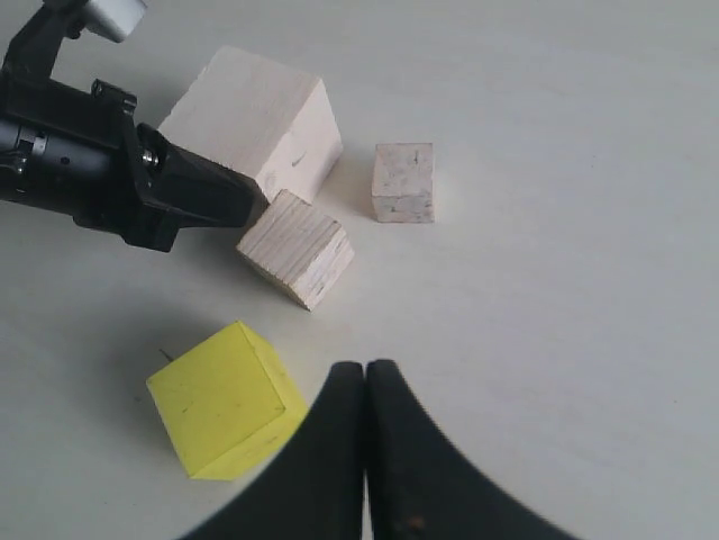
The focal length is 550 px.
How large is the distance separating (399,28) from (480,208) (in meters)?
0.177

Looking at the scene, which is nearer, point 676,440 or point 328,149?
point 676,440

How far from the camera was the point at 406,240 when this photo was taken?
38.1cm

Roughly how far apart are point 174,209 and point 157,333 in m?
0.128

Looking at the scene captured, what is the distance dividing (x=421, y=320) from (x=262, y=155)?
0.144 metres

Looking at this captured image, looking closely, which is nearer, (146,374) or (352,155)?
(146,374)

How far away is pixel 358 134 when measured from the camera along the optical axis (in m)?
0.422

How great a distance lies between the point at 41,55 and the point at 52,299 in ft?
0.716

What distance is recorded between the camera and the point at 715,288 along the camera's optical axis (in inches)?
13.18

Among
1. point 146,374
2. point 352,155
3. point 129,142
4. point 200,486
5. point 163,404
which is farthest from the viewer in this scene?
point 352,155

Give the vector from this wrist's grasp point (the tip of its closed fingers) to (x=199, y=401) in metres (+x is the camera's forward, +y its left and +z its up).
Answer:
(0.180, 0.087, -0.049)

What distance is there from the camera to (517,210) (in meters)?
0.376

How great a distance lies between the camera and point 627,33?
16.48 inches

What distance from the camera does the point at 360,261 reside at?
14.99 inches

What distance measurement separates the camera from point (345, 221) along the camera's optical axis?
0.395 meters

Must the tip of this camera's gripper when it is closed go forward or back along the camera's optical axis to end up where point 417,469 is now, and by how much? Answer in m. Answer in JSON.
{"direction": "back", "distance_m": 0.044}

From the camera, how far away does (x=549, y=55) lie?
42.1 centimetres

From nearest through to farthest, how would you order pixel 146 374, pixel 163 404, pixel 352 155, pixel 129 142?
pixel 129 142, pixel 163 404, pixel 146 374, pixel 352 155

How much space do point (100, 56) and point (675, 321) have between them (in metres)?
0.499

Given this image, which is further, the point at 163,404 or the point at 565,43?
the point at 565,43

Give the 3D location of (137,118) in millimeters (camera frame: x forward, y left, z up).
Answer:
(465, 183, 107)

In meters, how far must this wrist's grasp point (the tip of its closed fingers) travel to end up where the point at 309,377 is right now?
0.243

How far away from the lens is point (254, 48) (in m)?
0.472

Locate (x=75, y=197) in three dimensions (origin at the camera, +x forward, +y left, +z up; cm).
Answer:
(27.4, 13.8, 2.4)

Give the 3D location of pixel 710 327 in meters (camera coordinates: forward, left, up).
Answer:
(0.326, -0.206, -0.047)

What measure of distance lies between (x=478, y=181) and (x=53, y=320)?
32.1cm

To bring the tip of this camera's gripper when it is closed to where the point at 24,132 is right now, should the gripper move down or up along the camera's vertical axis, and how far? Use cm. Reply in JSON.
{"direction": "up", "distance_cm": 8.4}
